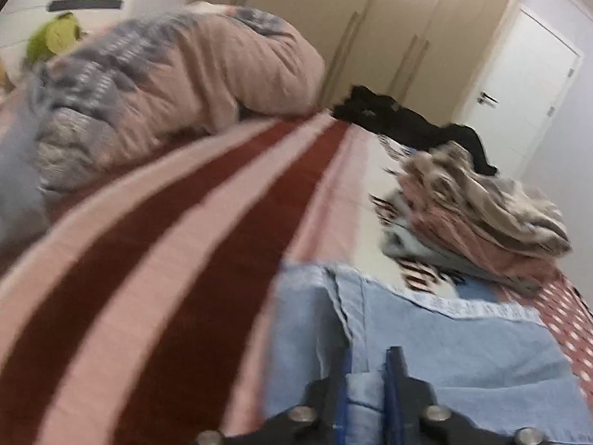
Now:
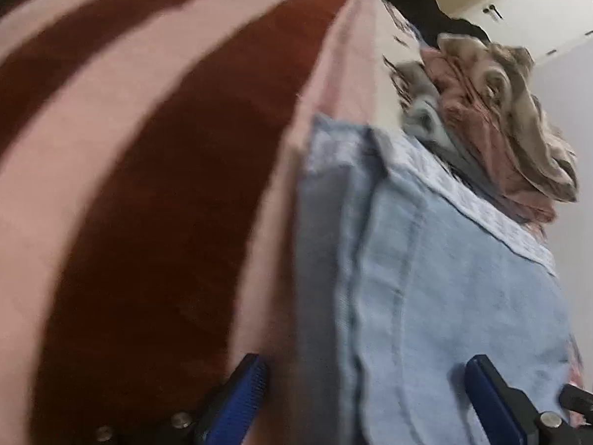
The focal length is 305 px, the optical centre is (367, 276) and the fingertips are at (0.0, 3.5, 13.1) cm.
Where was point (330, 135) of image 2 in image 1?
[289, 279]
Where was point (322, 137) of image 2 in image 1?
[284, 281]
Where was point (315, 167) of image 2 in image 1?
[283, 300]
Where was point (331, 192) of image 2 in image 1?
[294, 317]
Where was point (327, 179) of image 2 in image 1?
[290, 308]
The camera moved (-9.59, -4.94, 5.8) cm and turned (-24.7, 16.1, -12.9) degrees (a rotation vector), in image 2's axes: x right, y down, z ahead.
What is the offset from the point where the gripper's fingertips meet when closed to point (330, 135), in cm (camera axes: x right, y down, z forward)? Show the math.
Same point in image 1: (289, 279)
Lens distortion: noticeable, but triangulation still works here
With the camera's turn undone = (289, 279) rotated by (24.7, -16.1, 12.9) degrees = (190, 95)
Disparity in x = 190 − 330 = -140 px
Pixels from centre = 190 − 367 = -177 px
Depth = (focal length × move right − pixels from centre × move ahead) / disparity = (305 × (-9.59) − (-177) × 5.8) / (-140) = (-2924.95 − (-1026.6)) / (-140) = -1898.35 / (-140) = 13.6 cm
Right of the camera ≈ -1.8 cm
Down from the camera ≈ -6.9 cm
From the fingertips = (right, down, depth) − fingertips = (-1.8, -6.9, 13.6) − (0.0, 3.5, 13.1) = (-1.8, -10.4, 0.5) cm
Between the fingers? no
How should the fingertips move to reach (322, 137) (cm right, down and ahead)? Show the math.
Same point in image 1: (284, 281)
Lens distortion: noticeable, but triangulation still works here
With the camera's turn undone = (284, 281) rotated by (24.7, -16.1, 12.9) degrees = (183, 96)
Disparity in x = 183 − 322 = -139 px
Pixels from centre = 183 − 367 = -184 px
Depth = (focal length × move right − pixels from centre × move ahead) / disparity = (305 × (-9.59) − (-184) × 5.8) / (-139) = (-2924.95 − (-1067.2)) / (-139) = -1857.75 / (-139) = 13.4 cm
Right of the camera ≈ -2.2 cm
Down from the camera ≈ -6.6 cm
From the fingertips = (right, down, depth) − fingertips = (-2.2, -6.6, 13.4) − (0.0, 3.5, 13.1) = (-2.2, -10.1, 0.3) cm
Between the fingers? no
